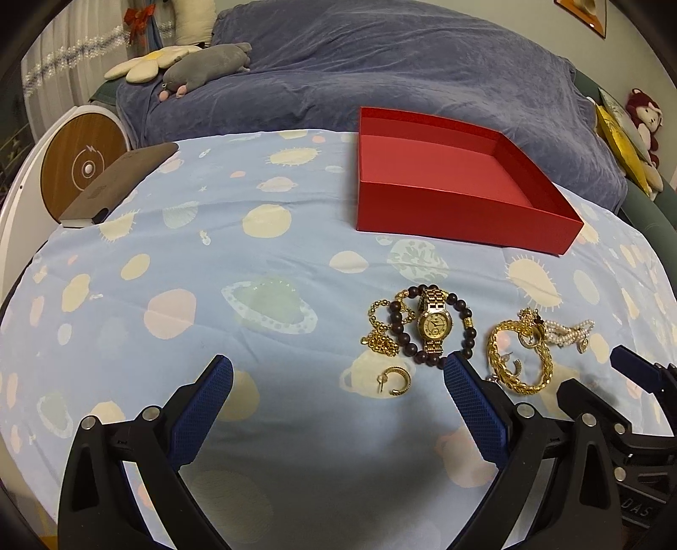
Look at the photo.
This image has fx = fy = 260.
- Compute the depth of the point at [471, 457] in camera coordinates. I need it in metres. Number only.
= 0.112
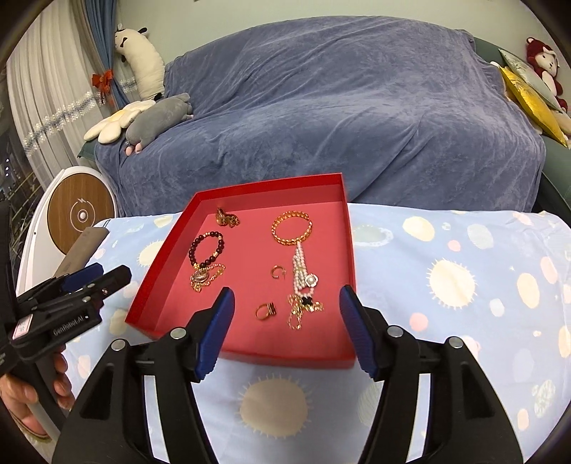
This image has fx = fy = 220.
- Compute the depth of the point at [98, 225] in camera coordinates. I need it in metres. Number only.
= 0.465
